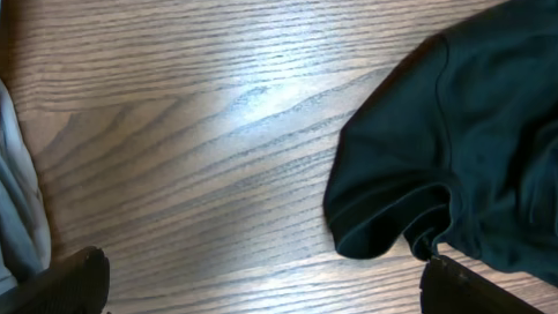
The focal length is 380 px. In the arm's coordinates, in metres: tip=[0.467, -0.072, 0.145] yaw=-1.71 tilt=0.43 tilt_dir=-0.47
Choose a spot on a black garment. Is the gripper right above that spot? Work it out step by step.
Black garment: pixel (486, 164)
Going straight down, the gripper lands at: (232, 175)
Offset right in the image ≈ 0.180 m
Offset up in the image ≈ 0.005 m
Image right, in the arm's axes = (cos(yaw), sin(yaw)) = (cos(-1.71), sin(-1.71)) = (-0.139, -0.990)
Image up, in the arm's axes = (-sin(yaw), cos(yaw)) = (0.990, -0.139)
Move = offset right × image right + offset up × image up = 0.180 × (-0.139, -0.990) + 0.005 × (0.990, -0.139) = (-0.020, -0.179) m
Goal = tip + move = (0.467, -0.072) + (-0.020, -0.179) = (0.447, -0.251) m
Length of the move = √((-0.020)² + (-0.179)²) = 0.180 m
Lined up (within 0.02 m)? 0.180 ≥ 0.02, so no
